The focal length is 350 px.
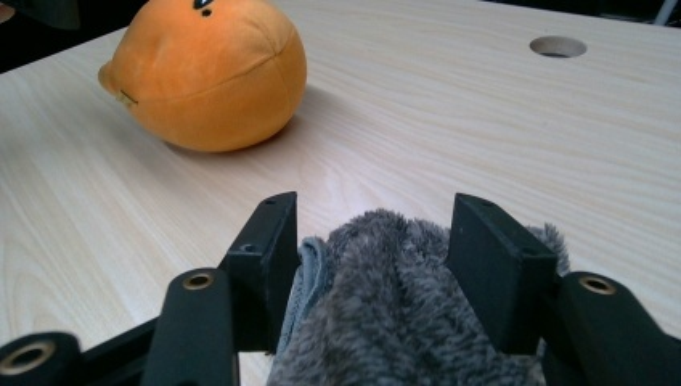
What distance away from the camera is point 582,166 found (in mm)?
223

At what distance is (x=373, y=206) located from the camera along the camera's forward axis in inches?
8.70

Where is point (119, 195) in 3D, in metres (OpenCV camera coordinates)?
(-0.165, 0.002, 0.260)

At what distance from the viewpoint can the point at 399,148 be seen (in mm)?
257

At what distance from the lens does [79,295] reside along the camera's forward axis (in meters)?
0.201

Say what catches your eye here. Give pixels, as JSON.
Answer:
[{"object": "towel", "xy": [386, 320]}]

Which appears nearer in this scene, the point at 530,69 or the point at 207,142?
the point at 207,142

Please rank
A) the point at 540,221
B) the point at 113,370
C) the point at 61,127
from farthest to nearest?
the point at 61,127
the point at 540,221
the point at 113,370

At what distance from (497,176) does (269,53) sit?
6.53 inches

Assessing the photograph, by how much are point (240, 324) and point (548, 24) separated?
439 millimetres

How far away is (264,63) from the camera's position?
22.1 centimetres

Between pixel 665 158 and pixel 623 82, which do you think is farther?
pixel 623 82

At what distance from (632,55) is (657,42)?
0.118 feet

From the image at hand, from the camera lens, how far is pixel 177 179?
0.870ft

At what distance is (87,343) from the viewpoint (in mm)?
180

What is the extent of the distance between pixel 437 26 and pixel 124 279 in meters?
0.394

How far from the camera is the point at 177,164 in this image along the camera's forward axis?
0.909 ft

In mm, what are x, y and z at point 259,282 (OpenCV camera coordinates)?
(-16, 18, 71)
